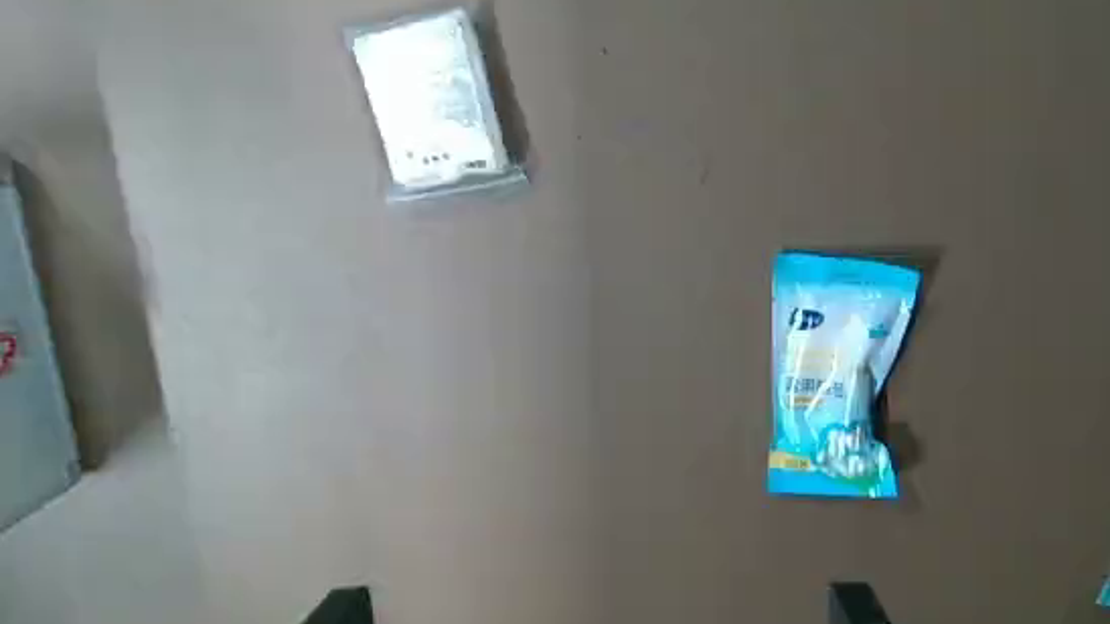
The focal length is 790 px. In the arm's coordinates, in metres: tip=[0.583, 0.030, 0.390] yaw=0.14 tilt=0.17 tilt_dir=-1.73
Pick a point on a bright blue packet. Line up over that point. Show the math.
Bright blue packet: at (837, 369)
Spot straight below the gripper: (668, 241)
Error right in the image ≈ 0.114 m
Error up in the image ≈ -0.085 m
Image right, in the arm's axes = (cos(yaw), sin(yaw)) = (cos(0.14), sin(0.14)) = (0.990, 0.140)
Image up, in the arm's axes = (-sin(yaw), cos(yaw)) = (-0.140, 0.990)
Move = error right · image right + error up · image up = 0.114 · (0.990, 0.140) + (-0.085) · (-0.140, 0.990) = (0.125, -0.068) m
Goal = tip + move = (0.583, 0.030) + (0.125, -0.068) = (0.708, -0.038) m
Length of the move = √(0.125² + (-0.068)²) = 0.142 m
Lined up before the move (within 0.02 m)? 0.142 ≥ 0.02, so no
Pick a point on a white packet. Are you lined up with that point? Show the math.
White packet: at (436, 102)
Spot straight below the gripper: (668, 241)
Error right in the image ≈ -0.142 m
Error up in the image ≈ 0.091 m
Image right, in the arm's axes = (cos(yaw), sin(yaw)) = (cos(0.14), sin(0.14)) = (0.990, 0.140)
Image up, in the arm's axes = (-sin(yaw), cos(yaw)) = (-0.140, 0.990)
Move = error right · image right + error up · image up = -0.142 · (0.990, 0.140) + 0.091 · (-0.140, 0.990) = (-0.153, 0.070) m
Goal = tip + move = (0.583, 0.030) + (-0.153, 0.070) = (0.430, 0.100) m
Length of the move = √((-0.153)² + 0.070²) = 0.168 m
Lined up (within 0.02 m)? 0.168 ≥ 0.02, so no
